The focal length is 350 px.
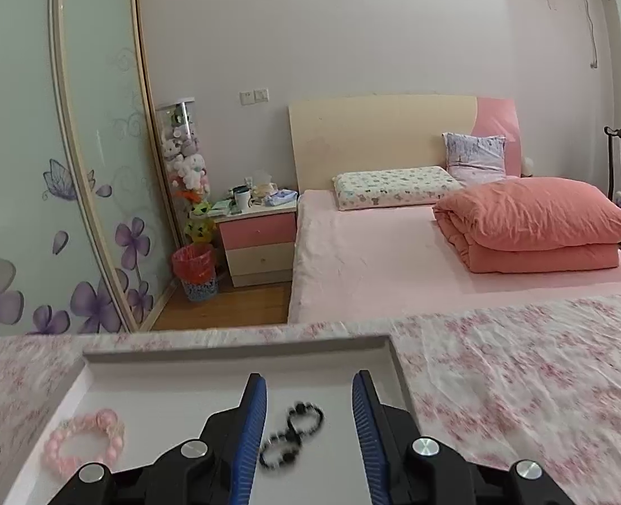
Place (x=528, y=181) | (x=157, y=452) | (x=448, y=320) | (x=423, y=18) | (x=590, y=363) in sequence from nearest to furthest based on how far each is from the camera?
(x=157, y=452), (x=590, y=363), (x=448, y=320), (x=528, y=181), (x=423, y=18)

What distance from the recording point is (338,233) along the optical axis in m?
1.475

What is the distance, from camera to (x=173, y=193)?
208.0cm

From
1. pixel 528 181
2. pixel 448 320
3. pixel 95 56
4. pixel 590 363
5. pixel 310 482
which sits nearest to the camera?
pixel 310 482

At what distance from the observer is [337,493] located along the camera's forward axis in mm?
189

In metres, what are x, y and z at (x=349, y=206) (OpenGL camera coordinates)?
(0.195, 0.233, -1.731)

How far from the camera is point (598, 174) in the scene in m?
2.085

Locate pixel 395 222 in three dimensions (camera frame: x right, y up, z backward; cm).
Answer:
(37.9, 13.8, -152.2)

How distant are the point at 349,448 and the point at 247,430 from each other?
0.175 meters

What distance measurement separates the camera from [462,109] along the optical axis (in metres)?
1.926

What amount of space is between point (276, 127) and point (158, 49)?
992 mm

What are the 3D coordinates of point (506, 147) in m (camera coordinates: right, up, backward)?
(1.257, 0.716, -1.934)

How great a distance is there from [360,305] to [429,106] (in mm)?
1554

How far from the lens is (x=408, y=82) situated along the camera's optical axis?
1.951m

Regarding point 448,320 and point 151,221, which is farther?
point 151,221

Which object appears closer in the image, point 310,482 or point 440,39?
point 310,482

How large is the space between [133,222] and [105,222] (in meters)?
0.270

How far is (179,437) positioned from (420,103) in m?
2.155

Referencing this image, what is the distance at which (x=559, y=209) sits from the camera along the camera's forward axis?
3.069ft

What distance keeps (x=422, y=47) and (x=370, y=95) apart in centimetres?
50.5

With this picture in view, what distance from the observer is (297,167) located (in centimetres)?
208.7

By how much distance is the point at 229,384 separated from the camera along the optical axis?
29.9cm

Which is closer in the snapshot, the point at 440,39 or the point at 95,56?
the point at 95,56
